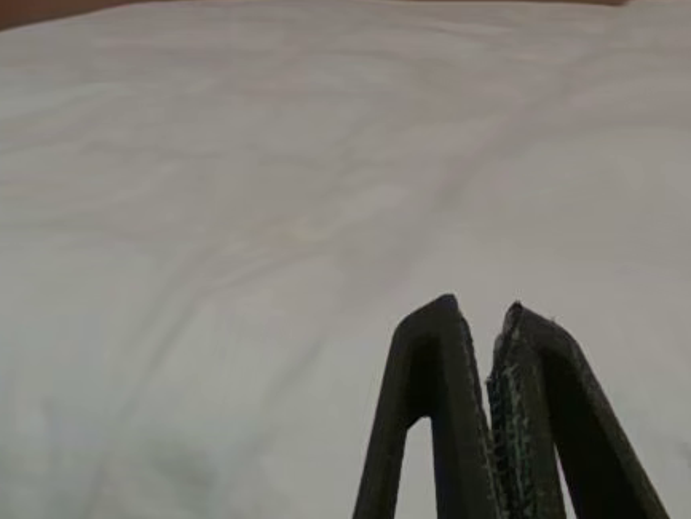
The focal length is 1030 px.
Who's farther from the camera here, the spot at pixel <342, 318> or the spot at pixel <549, 48>?
Answer: My answer is the spot at pixel <549, 48>.
The spot at pixel <573, 141> is how far from the camera?
Answer: Depth: 90.7 cm.
From where this photo was taken, how far away is the spot at pixel <184, 366>?
Answer: The depth is 69.4 cm.
Please determine whether the spot at pixel <552, 29> is closer to the camera than the spot at pixel <671, 447>. (Y/N)
Answer: N
Work out how far the spot at pixel <123, 395> is from the camera's viewpoint.
Answer: About 69.2 cm.
what is distance between the spot at pixel <123, 395> and the spot at pixel <552, 29>
Answer: It's about 132.1 cm.
